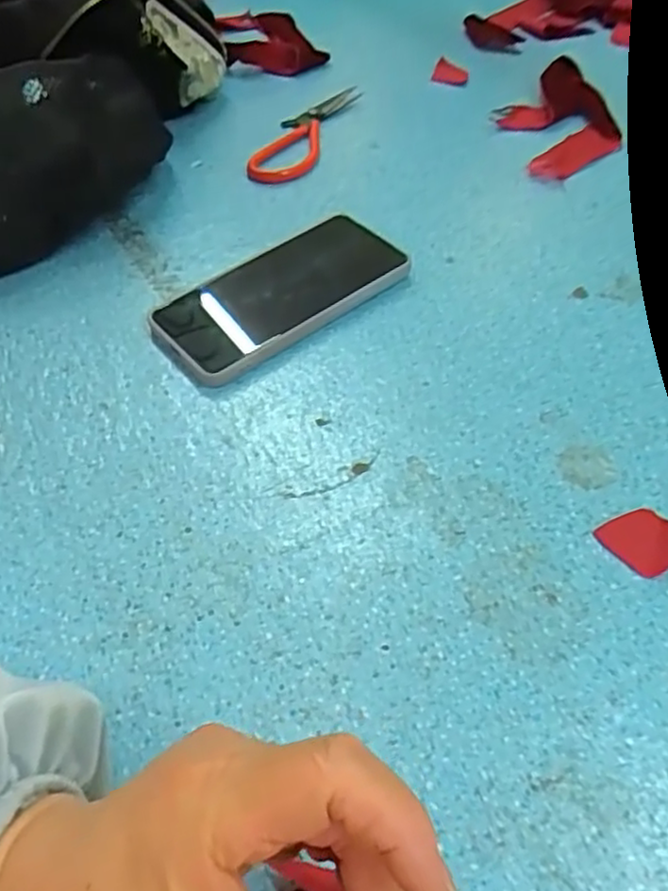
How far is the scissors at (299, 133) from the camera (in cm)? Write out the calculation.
Edges: (351, 87), (262, 184)
Real size across the view ~ 11.3 cm
Size in pixels = sqrt((351 - 262)**2 + (184 - 87)**2) = 132 px
Focal length ~ 680 px
Distance from the camera = focal length * real size / size in pixels = 680 * 11.3 / 132 = 58.2 cm
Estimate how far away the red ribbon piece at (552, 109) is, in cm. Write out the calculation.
Edges: (554, 59), (616, 151)
Real size across the view ~ 9.3 cm
Size in pixels = sqrt((616 - 554)**2 + (151 - 59)**2) = 111 px
Distance from the camera = focal length * real size / size in pixels = 680 * 9.3 / 111 = 57.0 cm
